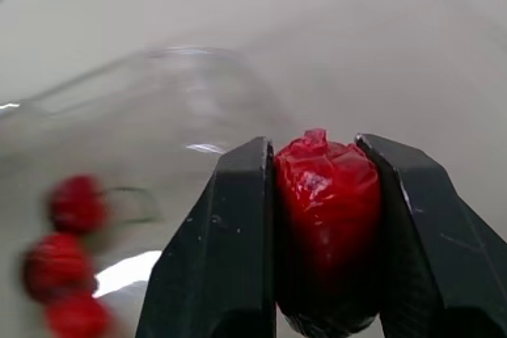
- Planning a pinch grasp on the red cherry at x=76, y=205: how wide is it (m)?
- Just about 0.026 m.
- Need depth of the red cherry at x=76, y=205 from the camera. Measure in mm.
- Around 254 mm.
